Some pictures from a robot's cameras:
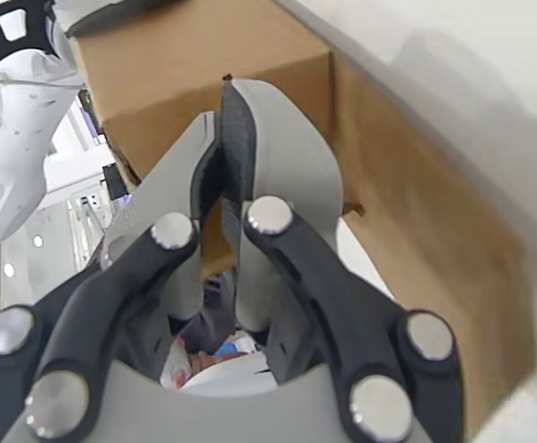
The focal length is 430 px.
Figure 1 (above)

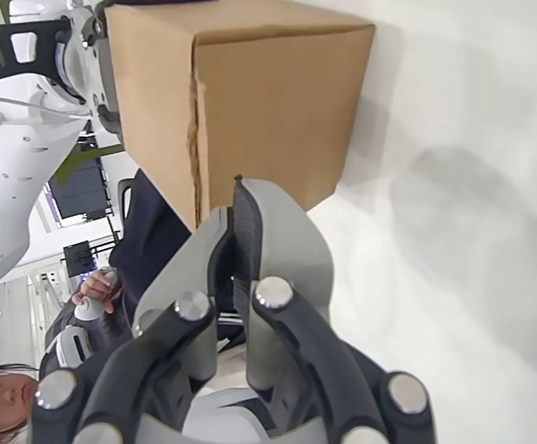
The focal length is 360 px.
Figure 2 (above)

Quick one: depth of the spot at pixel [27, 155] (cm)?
32.8 centimetres
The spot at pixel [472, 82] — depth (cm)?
10.9 centimetres
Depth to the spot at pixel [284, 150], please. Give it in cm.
14.2 centimetres
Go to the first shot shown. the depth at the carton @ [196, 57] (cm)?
13.6 centimetres
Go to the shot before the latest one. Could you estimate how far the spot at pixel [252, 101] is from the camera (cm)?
10.1 centimetres
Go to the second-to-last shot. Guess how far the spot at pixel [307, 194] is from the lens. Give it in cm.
9.6 centimetres
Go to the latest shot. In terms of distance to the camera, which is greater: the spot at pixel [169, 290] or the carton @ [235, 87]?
the carton @ [235, 87]
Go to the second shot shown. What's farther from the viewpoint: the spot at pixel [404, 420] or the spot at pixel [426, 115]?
the spot at pixel [426, 115]
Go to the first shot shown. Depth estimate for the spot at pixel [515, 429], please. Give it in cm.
16.1 centimetres
